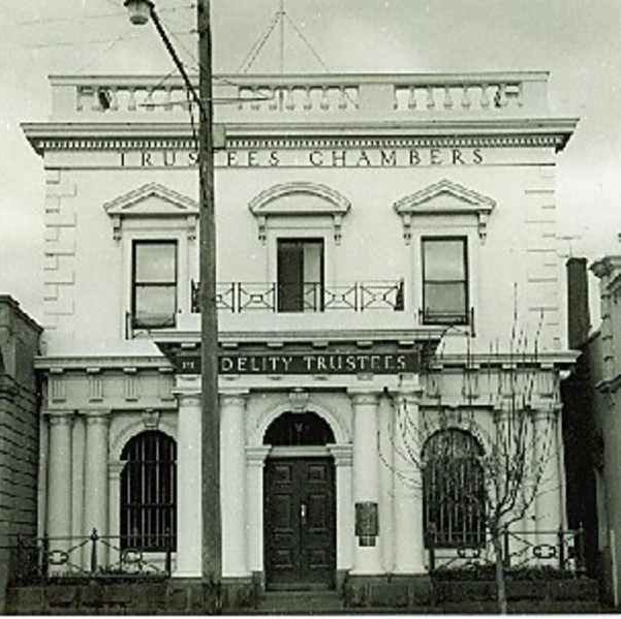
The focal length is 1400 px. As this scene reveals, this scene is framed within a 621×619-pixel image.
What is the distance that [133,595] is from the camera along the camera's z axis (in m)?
23.3

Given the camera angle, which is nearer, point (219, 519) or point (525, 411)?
point (219, 519)

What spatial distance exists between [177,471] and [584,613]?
7304 mm

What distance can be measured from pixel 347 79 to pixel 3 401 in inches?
341

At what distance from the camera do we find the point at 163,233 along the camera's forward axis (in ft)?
85.1

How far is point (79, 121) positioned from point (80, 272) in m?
2.80

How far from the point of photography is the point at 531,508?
81.7 feet

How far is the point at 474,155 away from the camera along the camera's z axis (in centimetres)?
2605

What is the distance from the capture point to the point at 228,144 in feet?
85.0

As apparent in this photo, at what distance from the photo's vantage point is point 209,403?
16.7 metres

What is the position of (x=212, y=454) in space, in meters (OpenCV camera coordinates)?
(-1.18, 1.73, 16.75)

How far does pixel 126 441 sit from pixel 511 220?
820cm

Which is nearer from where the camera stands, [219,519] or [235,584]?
[219,519]

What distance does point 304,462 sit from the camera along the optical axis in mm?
24546

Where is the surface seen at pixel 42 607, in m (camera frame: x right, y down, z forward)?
(-4.42, 4.92, 23.09)

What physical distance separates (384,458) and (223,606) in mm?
3695

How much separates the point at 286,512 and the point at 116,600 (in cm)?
331

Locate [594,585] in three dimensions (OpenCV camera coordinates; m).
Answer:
(4.74, 4.60, 23.30)

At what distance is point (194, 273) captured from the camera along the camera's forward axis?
25781 millimetres

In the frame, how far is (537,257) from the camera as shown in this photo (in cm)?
2592

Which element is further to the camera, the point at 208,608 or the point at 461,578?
the point at 461,578
